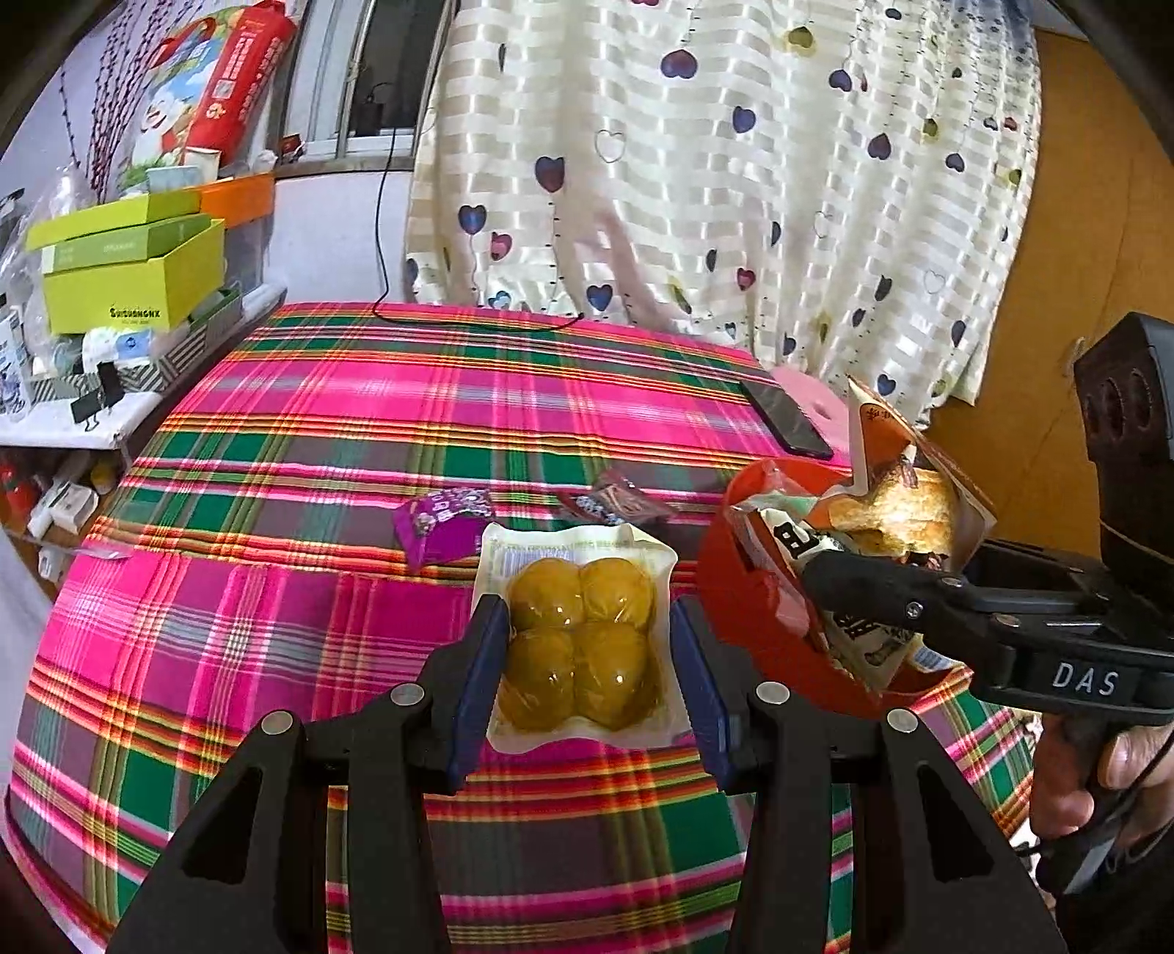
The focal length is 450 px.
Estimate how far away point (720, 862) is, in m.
0.156
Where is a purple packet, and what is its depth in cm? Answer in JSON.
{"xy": [442, 525], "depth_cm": 24.5}
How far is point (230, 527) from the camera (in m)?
0.236
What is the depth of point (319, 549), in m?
0.247
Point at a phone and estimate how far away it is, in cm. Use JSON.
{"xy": [784, 419], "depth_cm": 52.0}
